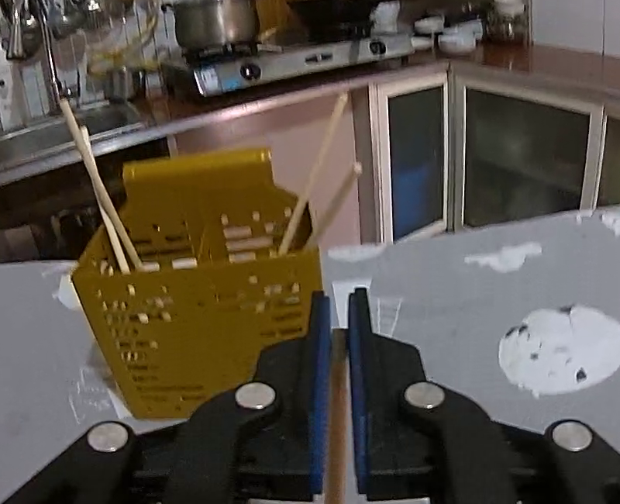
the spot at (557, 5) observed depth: 1.501 m
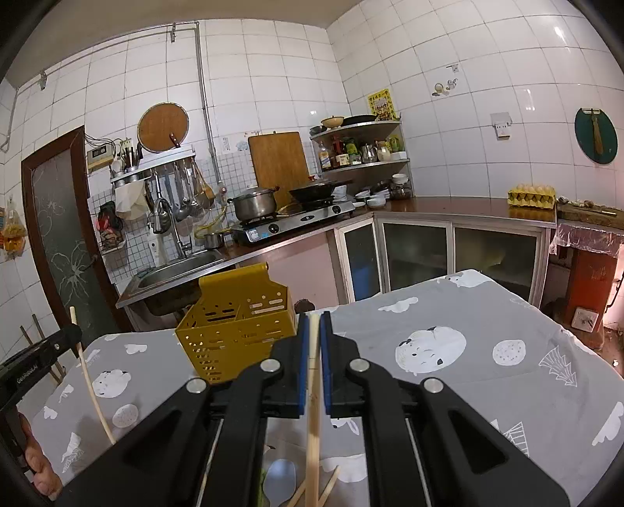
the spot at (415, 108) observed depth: 1.481 m
